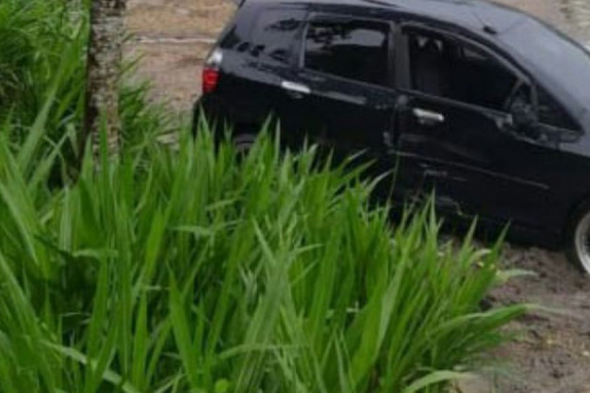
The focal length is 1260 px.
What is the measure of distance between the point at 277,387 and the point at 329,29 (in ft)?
17.1

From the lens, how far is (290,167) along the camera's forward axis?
5954mm

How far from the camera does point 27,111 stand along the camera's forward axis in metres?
7.18

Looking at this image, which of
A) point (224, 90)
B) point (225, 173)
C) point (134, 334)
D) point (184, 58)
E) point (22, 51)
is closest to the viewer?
point (134, 334)

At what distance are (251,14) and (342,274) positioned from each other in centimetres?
467

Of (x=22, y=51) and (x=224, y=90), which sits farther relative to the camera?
(x=224, y=90)

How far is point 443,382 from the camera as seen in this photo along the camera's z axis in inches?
202

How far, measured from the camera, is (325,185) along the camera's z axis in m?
5.75

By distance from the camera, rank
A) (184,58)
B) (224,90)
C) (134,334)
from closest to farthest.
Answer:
(134,334), (224,90), (184,58)

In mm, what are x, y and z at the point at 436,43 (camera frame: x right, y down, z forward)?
(952, -1033, 8478)

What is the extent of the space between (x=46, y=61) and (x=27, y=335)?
12.0 feet

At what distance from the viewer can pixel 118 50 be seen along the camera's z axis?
20.7ft

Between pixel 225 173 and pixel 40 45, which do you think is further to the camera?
pixel 40 45

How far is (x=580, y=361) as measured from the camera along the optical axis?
596 cm

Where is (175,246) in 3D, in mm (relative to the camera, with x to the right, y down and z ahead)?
(-456, 190, 4808)

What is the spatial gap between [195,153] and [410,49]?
324 cm

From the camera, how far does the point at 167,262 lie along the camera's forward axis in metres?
4.71

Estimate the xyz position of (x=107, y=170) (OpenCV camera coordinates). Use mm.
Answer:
(-756, -103, 5068)

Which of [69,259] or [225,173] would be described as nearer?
[69,259]

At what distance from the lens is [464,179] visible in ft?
27.5

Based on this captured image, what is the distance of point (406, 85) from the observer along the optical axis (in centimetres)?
855

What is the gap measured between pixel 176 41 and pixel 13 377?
1105cm

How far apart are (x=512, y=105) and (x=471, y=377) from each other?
320cm
